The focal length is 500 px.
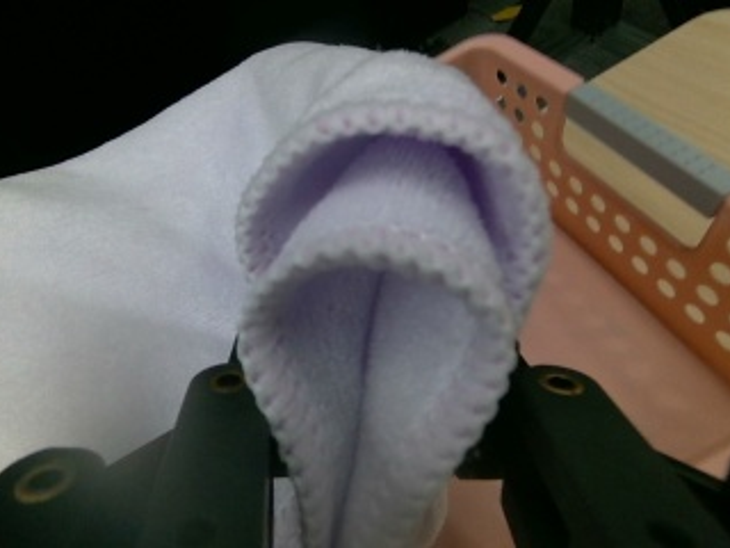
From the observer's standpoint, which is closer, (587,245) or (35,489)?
(35,489)

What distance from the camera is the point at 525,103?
0.255m

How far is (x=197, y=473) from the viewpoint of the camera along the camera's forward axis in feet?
0.183

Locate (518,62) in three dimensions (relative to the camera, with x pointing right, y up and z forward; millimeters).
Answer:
(73, 101, 245)

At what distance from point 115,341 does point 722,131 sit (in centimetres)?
32.5

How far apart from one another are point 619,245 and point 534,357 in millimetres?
66

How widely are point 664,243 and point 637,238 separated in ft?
0.045

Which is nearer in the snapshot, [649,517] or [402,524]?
[649,517]

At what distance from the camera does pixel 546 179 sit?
10.66 inches

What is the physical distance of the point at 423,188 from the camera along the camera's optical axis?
64 millimetres

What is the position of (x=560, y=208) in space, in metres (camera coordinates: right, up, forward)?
(0.102, 0.034, 0.272)

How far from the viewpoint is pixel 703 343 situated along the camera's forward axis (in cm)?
22.3

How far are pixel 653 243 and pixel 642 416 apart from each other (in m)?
0.075

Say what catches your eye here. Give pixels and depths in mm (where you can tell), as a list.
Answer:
- grey strip (649, 149): 202 mm
- towel (386, 320)

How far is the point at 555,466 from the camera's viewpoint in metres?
0.063

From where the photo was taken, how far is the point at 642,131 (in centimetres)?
20.6

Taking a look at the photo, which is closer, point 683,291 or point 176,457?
point 176,457

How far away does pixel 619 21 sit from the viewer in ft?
3.952
